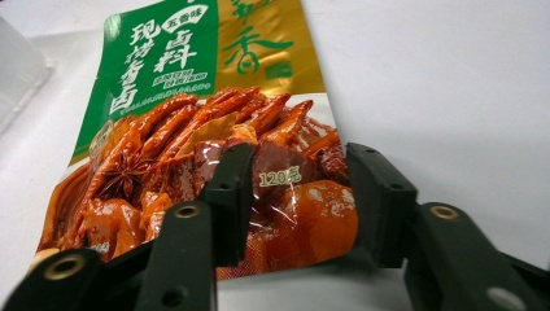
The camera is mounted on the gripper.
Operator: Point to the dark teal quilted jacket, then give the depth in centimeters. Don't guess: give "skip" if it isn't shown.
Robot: skip
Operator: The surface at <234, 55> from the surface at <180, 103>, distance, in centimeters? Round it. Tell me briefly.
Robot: I'd say 5 cm.
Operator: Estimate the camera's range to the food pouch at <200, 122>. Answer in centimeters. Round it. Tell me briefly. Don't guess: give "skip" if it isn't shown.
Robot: Somewhere near 14 cm.
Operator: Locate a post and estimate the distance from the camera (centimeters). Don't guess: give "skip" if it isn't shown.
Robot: skip
